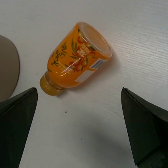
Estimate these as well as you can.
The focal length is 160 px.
[INFO] sideways move to the orange bottle near (x=75, y=58): Left: 0.6 cm
[INFO] forward TCP travel left to the orange bottle near (x=75, y=58): 5.6 cm
